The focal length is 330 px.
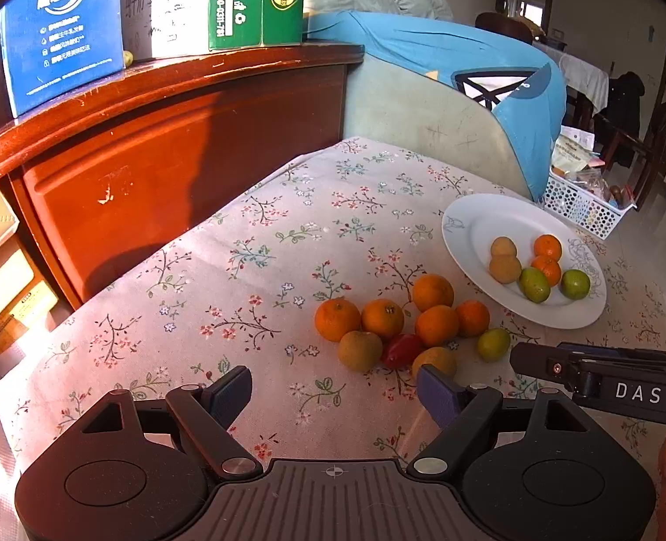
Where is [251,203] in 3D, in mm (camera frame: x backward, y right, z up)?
(-347, -89, 74)

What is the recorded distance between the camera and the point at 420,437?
0.574ft

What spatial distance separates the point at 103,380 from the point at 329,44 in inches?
17.18

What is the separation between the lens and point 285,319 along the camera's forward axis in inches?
9.45

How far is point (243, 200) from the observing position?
13.88 inches

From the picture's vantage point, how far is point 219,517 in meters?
0.040

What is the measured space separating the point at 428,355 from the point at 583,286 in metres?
0.190

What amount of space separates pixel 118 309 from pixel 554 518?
0.976 ft

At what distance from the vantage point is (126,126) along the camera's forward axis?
0.215 meters

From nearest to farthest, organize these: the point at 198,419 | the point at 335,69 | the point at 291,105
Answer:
the point at 198,419 → the point at 291,105 → the point at 335,69

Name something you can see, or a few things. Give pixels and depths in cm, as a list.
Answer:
- white plate (462, 234): 31.3 cm
- red-brown wooden cabinet (160, 155): 25.9 cm
- white basket (581, 204): 98.5 cm

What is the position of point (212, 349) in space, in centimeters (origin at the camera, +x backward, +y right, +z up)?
(-21.6, -8.5, -5.5)

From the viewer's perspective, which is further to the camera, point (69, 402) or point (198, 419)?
point (69, 402)

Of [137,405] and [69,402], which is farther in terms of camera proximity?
[69,402]

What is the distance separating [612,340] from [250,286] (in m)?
0.353

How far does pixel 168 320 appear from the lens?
0.231 meters

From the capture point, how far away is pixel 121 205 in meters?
0.245

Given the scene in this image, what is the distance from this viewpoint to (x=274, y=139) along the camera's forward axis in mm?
381
